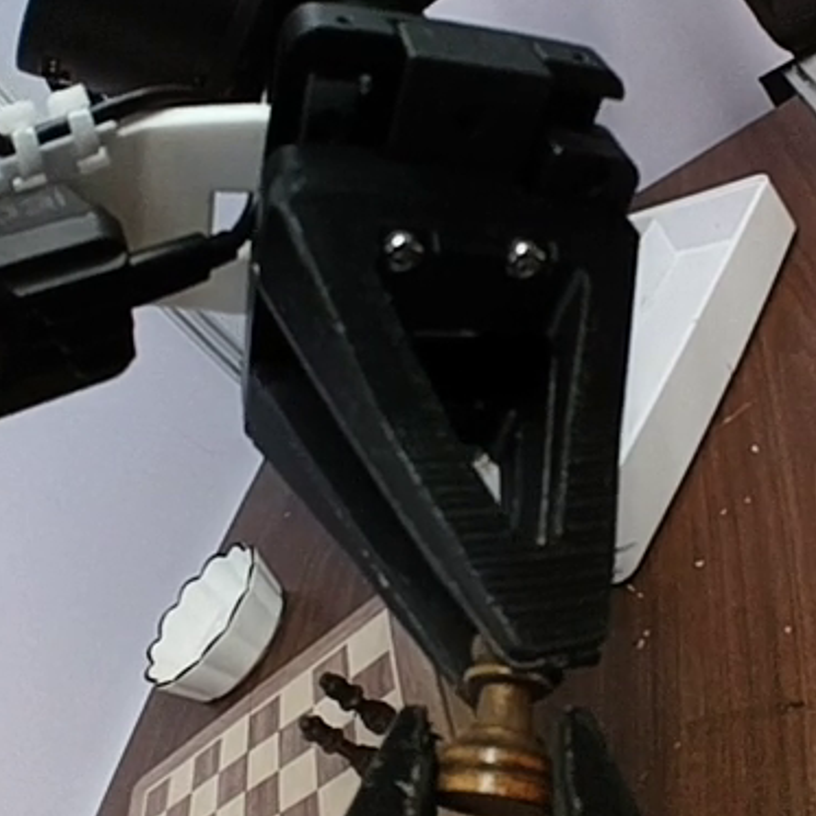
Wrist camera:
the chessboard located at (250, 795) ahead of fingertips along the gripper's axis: 0.152 m.
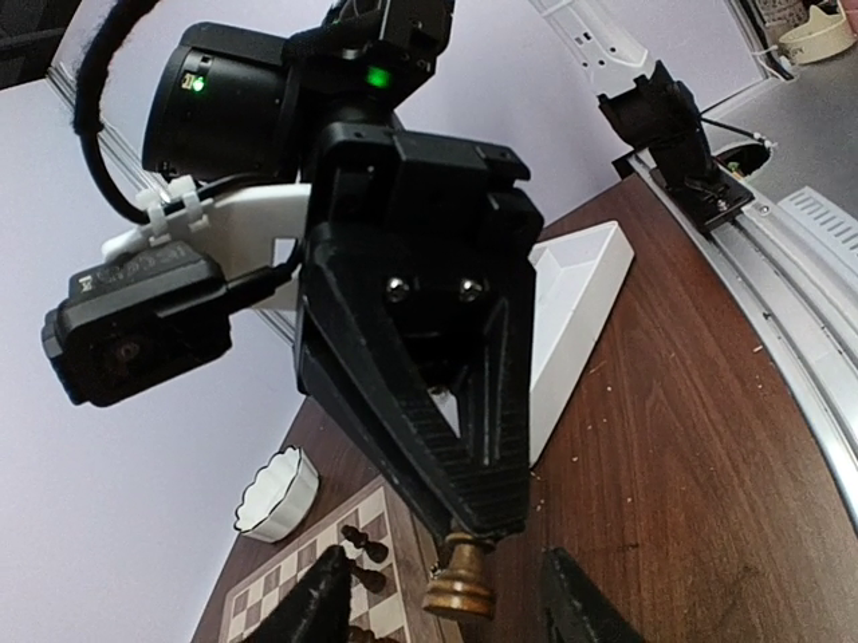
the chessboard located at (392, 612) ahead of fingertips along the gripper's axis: 0.107 m.
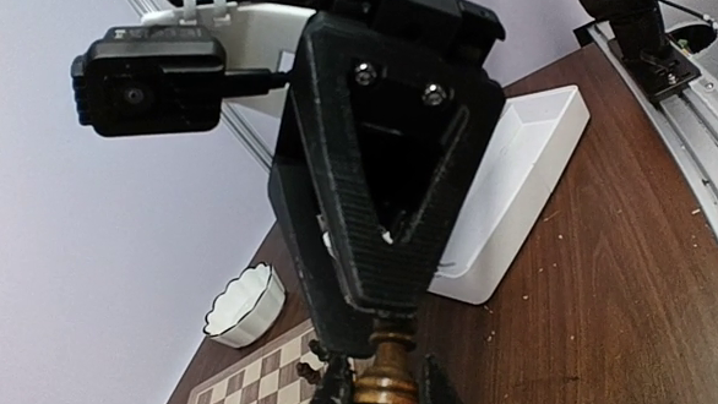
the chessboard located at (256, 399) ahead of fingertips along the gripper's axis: 0.161 m.
